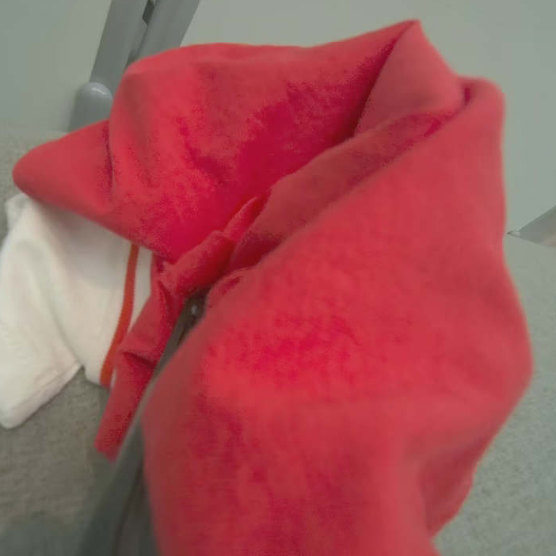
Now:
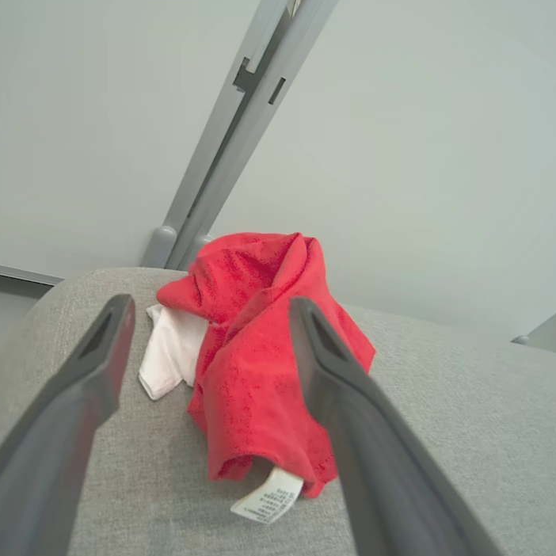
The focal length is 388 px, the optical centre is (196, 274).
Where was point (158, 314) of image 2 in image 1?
[17, 215]
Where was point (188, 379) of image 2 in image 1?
[93, 367]
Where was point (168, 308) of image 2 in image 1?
[36, 202]
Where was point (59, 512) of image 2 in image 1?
on the gripper
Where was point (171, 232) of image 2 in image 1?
[104, 93]
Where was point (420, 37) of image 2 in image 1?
out of view
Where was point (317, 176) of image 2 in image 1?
[317, 3]
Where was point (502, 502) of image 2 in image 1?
out of view
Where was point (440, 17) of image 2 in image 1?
out of view
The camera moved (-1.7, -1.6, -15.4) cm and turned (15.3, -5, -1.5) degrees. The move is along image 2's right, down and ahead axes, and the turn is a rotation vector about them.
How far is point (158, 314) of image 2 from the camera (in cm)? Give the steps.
In image 1: (17, 215)
Lens distortion: small
Without the rotation = (17, 215) rotated by (-15.3, 5, 1.5) degrees = (58, 315)
Parallax in x = 58 - 158 = -100 px
Pixels from centre = 58 - 196 = -138 px
Depth = (focal length * move right - pixels from centre * move ahead) / parallax = (388 * (-1.7) - (-138) * (-15.4)) / (-100) = (-659.6 - 2125.2) / (-100) = -2784.8 / (-100) = 27.8 cm
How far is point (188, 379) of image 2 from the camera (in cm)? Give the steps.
In image 1: (93, 367)
Lens distortion: small
Without the rotation = (93, 367) rotated by (-15.3, 5, 1.5) degrees = (116, 481)
Parallax in y = 481 - 379 = 102 px
Pixels from centre = 481 - 274 = 207 px
Depth = (focal length * move down - pixels from centre * move ahead) / parallax = (388 * (-1.6) - 207 * (-15.4)) / 102 = (-620.8 - (-3187.8)) / 102 = 2567 / 102 = 25.2 cm
